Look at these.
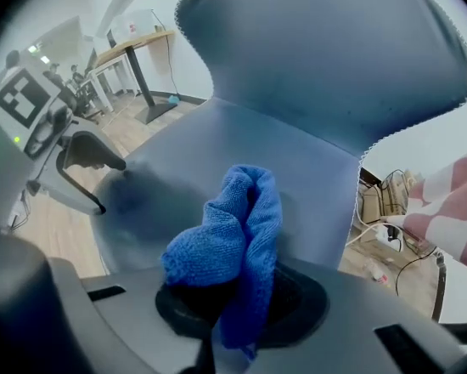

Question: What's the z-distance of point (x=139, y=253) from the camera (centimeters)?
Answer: 12.6 cm

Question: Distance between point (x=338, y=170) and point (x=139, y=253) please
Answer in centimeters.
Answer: 30.5 cm

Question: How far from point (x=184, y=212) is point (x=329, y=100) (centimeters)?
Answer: 26.7 cm

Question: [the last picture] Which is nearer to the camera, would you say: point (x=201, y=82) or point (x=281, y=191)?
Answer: point (x=281, y=191)

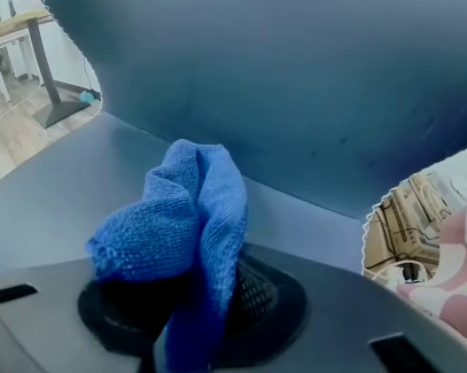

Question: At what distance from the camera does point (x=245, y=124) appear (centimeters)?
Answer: 13.8 cm

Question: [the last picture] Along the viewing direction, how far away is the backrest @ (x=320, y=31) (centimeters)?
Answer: 7.5 cm

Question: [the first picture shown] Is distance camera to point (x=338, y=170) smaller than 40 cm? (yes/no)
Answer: yes

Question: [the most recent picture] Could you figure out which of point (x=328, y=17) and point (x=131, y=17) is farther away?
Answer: point (x=131, y=17)

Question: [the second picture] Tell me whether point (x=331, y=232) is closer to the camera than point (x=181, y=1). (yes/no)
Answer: no

